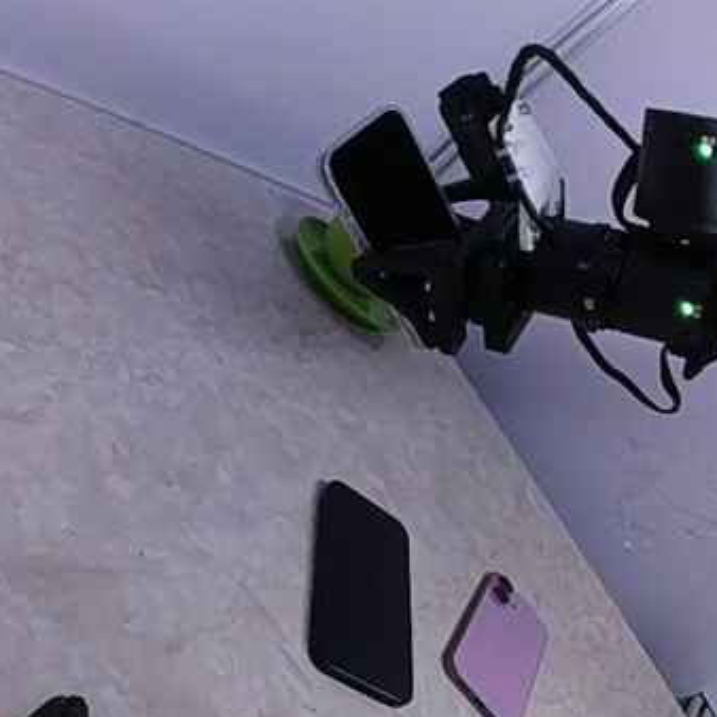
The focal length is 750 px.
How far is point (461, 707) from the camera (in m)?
0.433
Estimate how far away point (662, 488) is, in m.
0.810
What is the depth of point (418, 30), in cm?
76.3
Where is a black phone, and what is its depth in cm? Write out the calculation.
Pixel: (380, 177)
Edges: (345, 211), (429, 169)
Size in pixels = √((429 - 345)² + (211 - 169)²) = 94 px
True size ≈ 5.8 cm
Distance = focal length · true size / size in pixels = 750 · 5.8 / 94 = 46.3 cm
